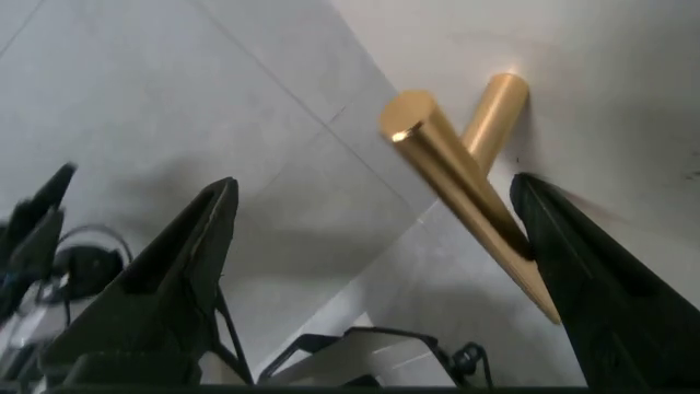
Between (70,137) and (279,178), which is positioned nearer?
(70,137)

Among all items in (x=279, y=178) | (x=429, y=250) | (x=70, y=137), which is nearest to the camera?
(x=70, y=137)

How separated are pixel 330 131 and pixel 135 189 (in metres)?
0.362

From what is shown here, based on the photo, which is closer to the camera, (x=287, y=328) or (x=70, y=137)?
(x=70, y=137)

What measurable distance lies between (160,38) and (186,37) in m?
0.036

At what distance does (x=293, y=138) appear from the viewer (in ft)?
2.197

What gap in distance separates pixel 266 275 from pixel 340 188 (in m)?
0.283

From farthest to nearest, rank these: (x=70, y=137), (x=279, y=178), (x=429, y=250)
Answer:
1. (x=429, y=250)
2. (x=279, y=178)
3. (x=70, y=137)

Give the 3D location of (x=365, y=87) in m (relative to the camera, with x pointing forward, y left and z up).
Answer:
(0.651, -0.031, 0.198)

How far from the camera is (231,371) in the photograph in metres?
0.458

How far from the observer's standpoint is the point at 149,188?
0.629 m

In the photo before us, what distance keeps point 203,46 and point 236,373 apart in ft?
1.532

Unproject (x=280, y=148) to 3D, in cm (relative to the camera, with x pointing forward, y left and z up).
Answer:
(67.3, 12.8, 8.9)

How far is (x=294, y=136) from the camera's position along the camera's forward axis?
0.667 metres

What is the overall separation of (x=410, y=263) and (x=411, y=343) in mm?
340

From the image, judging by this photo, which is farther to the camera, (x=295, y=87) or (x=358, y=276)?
(x=358, y=276)

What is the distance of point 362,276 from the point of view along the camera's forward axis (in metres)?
0.987

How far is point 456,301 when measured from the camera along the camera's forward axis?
789 mm

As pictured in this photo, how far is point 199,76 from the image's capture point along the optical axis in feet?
1.831

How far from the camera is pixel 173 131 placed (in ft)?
1.950

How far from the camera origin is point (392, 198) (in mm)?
848

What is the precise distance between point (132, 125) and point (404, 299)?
26.60 inches

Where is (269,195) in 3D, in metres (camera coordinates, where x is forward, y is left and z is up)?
(0.725, 0.160, 0.001)
